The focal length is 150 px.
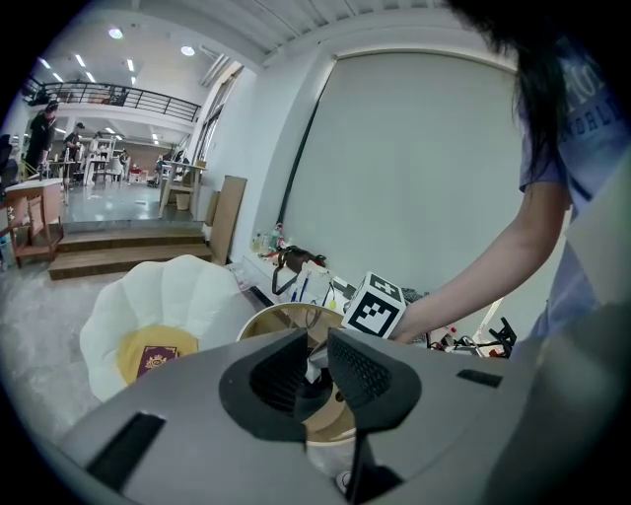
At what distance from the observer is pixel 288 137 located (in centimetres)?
106.2

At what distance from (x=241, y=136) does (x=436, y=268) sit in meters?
2.250

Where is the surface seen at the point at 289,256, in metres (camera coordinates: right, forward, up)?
(-0.228, 1.191, -0.026)

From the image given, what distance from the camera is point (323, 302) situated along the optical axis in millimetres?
890

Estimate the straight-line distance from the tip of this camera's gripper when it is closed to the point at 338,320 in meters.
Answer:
0.775

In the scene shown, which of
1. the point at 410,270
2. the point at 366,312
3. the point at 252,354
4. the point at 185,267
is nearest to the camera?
the point at 252,354

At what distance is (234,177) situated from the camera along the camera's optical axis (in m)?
1.430

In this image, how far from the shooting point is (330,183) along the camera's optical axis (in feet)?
3.494

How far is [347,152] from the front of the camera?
3.154 ft

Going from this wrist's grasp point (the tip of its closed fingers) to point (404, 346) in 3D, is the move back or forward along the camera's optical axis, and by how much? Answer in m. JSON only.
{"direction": "back", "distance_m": 0.040}

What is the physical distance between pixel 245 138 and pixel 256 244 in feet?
4.034

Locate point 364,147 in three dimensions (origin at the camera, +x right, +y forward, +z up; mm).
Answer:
(326, 886, 743)

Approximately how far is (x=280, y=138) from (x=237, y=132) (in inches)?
39.83

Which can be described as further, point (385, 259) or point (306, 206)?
point (306, 206)

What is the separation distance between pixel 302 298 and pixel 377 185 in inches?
34.95

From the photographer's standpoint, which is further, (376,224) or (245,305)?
(376,224)

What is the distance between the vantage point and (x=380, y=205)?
882mm

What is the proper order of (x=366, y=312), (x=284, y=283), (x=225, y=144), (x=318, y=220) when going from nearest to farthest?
(x=366, y=312), (x=284, y=283), (x=318, y=220), (x=225, y=144)

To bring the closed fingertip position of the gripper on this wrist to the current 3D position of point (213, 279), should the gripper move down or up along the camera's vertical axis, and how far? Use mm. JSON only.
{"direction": "down", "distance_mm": 80}

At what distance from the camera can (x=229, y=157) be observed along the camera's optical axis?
5.050 ft

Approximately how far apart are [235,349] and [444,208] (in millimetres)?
1012

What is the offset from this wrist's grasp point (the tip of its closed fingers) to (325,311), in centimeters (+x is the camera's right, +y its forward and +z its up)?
(3.8, 68.5, -26.6)

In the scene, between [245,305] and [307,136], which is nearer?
[245,305]

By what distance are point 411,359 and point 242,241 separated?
1529 mm

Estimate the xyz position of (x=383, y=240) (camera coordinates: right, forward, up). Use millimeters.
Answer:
(413, 893, 86)

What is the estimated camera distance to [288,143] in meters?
1.092

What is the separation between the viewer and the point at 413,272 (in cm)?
80.0
